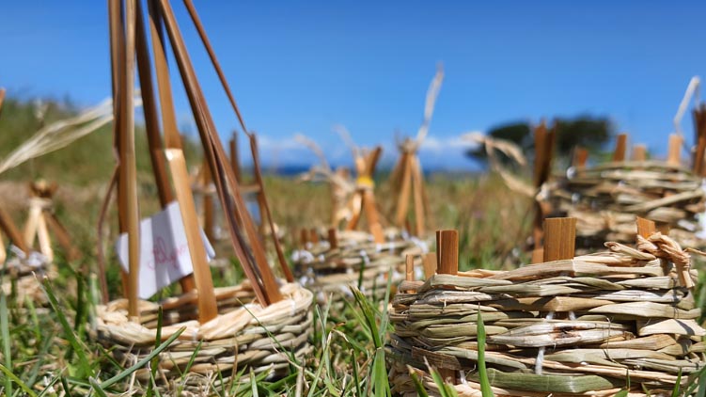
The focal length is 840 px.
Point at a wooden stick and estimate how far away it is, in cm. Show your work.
Pixel: (194, 238)
Edge pixels: (173, 148), (211, 319)
Size in pixels = sqrt((211 - 173)**2 + (319 - 148)**2) = 175 px
Physical size ~ 7.2 cm
Depth = focal length * physical size / size in pixels = 840 * 7.2 / 175 = 34.6 cm
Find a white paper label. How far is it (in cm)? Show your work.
Pixel: (161, 250)
Edge pixels: (139, 296), (180, 208)
Size in pixels = sqrt((180 - 139)**2 + (296 - 208)**2) = 97 px
Physical size ~ 4.3 cm
Depth = focal length * physical size / size in pixels = 840 * 4.3 / 97 = 37.2 cm
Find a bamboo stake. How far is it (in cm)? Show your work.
Pixel: (153, 129)
Edge pixels: (136, 13), (184, 290)
Size in pixels = sqrt((184 - 136)**2 + (290 - 13)**2) = 281 px
Physical size ~ 12.4 cm
Depth = focal length * physical size / size in pixels = 840 * 12.4 / 281 = 37.1 cm
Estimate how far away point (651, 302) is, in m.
0.27
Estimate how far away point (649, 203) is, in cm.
44.7
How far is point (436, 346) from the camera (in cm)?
27.5
